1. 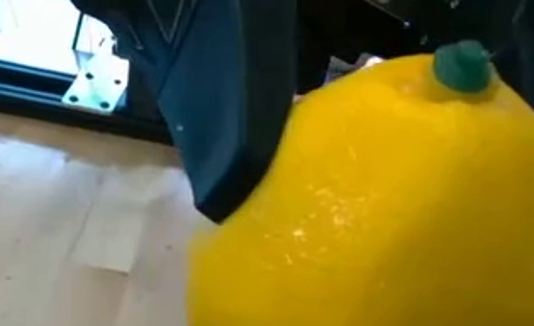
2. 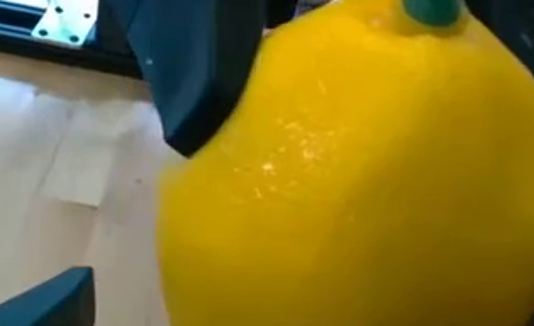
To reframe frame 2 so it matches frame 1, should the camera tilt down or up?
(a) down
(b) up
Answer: b
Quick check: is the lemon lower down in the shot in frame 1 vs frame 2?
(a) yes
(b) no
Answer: a
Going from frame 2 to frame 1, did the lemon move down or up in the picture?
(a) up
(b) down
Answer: b
